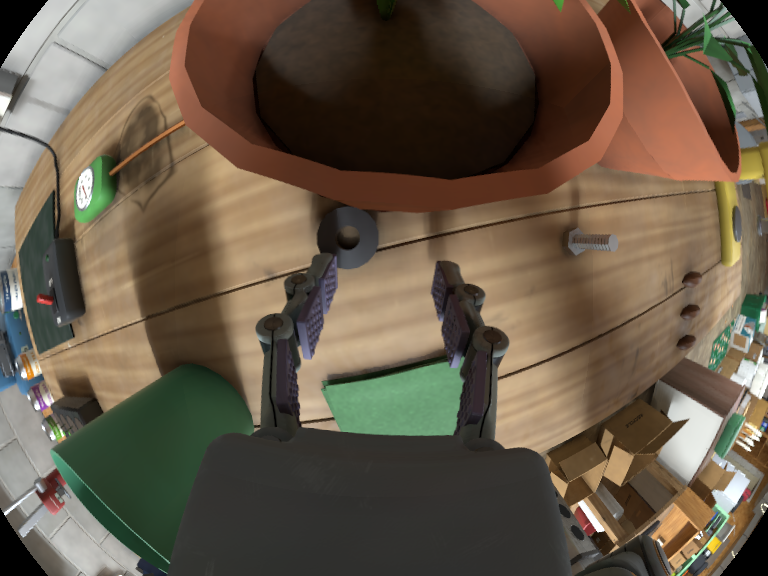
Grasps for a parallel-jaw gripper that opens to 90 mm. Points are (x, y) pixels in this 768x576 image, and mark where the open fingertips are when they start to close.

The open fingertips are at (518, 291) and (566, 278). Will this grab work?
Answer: No

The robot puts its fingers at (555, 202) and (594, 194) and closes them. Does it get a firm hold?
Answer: No

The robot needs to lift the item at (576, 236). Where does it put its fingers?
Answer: [[567, 213], [595, 271]]

